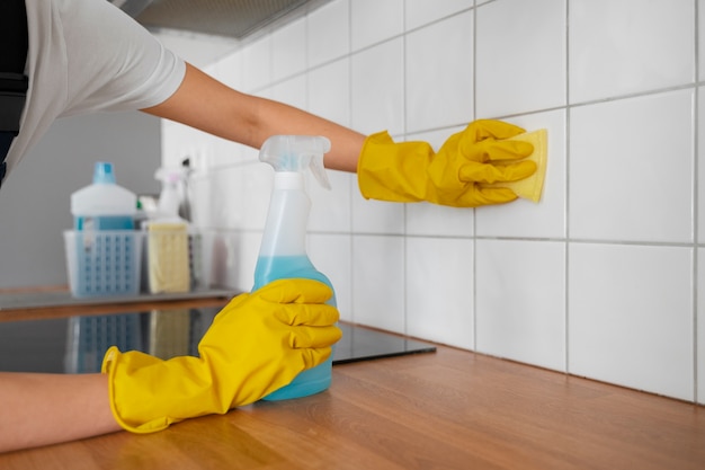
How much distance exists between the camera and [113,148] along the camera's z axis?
2.16m

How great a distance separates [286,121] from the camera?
100cm

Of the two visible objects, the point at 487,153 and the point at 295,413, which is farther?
the point at 487,153

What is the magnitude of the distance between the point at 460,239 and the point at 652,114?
356 mm

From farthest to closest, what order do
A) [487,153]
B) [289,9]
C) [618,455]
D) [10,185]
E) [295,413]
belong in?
1. [10,185]
2. [289,9]
3. [487,153]
4. [295,413]
5. [618,455]

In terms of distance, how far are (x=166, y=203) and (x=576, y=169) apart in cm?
129

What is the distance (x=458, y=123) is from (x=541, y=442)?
56 cm

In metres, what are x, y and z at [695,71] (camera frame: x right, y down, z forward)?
(0.37, -0.18, 0.72)

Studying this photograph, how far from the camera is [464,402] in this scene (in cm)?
73

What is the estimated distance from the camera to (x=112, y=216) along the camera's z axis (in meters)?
1.67

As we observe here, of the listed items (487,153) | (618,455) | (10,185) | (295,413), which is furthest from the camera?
(10,185)

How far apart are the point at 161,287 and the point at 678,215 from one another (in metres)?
1.26

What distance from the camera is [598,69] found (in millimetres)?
818

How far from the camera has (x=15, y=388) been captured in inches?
24.3

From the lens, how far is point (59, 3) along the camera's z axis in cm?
75

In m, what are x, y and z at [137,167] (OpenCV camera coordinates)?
(-0.72, -0.23, 2.21)

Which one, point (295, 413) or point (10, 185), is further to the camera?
point (10, 185)

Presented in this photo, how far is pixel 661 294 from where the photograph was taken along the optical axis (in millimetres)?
757

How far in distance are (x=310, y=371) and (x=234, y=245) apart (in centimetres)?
111

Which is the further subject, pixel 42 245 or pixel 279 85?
pixel 42 245

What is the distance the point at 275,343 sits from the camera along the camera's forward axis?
0.68 meters

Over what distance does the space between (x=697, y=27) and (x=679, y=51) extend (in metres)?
0.03

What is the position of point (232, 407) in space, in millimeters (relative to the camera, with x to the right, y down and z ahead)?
(-130, 186, 712)
